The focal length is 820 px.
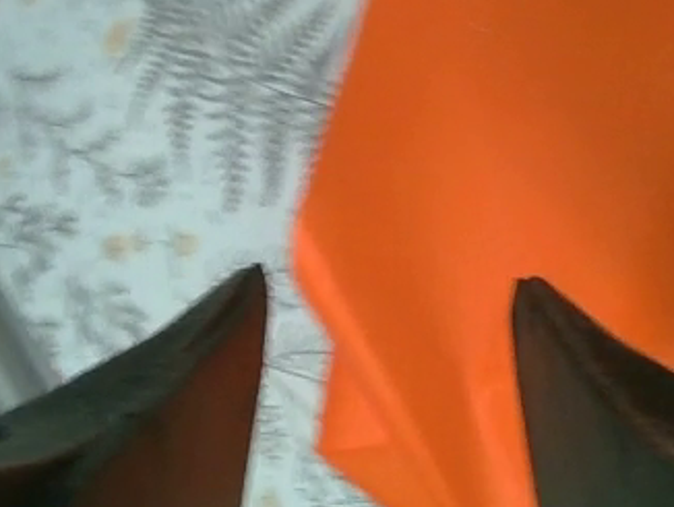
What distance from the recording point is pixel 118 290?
356mm

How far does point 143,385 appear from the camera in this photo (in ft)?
0.308

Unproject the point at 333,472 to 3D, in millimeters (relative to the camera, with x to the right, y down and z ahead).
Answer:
(-1, 74, 284)

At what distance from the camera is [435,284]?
0.822 ft

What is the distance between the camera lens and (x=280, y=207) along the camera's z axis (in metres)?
0.308

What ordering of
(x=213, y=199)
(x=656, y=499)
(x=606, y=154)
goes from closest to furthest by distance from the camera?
(x=656, y=499) → (x=606, y=154) → (x=213, y=199)

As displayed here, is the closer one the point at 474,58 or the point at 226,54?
the point at 474,58

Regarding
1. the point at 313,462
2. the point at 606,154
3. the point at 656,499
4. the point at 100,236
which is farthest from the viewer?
the point at 100,236

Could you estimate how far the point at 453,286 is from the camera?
0.815 feet

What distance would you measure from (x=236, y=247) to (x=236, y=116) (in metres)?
0.052

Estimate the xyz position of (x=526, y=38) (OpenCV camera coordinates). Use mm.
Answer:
(57, -65, 239)

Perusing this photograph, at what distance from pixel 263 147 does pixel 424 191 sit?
8.6 centimetres

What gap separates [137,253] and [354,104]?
13.4cm

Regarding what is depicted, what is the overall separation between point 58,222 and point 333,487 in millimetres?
188

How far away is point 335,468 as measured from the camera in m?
0.282

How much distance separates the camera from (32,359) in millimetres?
387

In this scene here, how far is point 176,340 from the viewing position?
0.364 feet

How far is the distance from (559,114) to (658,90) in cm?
2.9

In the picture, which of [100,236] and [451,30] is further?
[100,236]

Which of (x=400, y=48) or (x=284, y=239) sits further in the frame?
(x=284, y=239)

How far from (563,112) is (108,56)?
0.751ft

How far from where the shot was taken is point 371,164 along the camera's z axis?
0.855 ft

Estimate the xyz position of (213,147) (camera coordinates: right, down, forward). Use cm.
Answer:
(-4.9, -4.3, 33.1)
